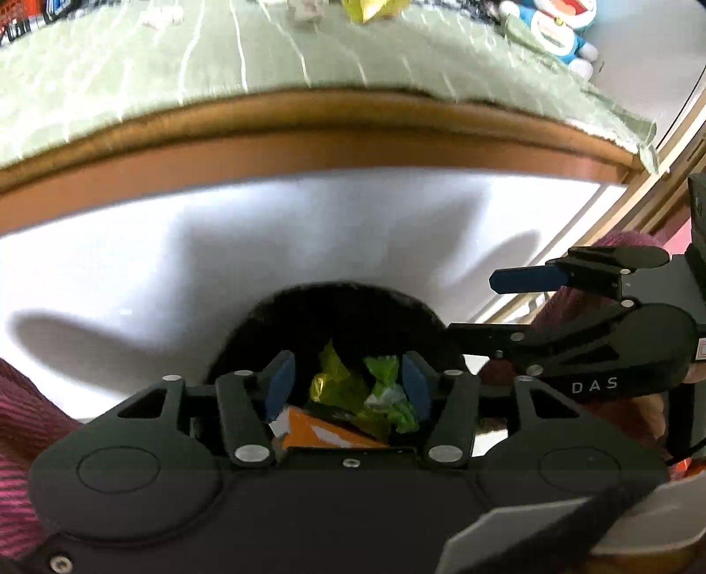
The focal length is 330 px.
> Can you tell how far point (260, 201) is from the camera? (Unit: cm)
approx. 23.9 cm
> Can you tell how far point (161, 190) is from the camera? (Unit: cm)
approx. 17.4 cm
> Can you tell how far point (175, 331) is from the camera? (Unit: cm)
approx. 34.7 cm
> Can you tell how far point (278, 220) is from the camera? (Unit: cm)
approx. 26.5 cm
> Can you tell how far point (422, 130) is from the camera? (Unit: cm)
approx. 19.4 cm
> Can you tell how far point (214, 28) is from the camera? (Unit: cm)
approx. 17.3 cm
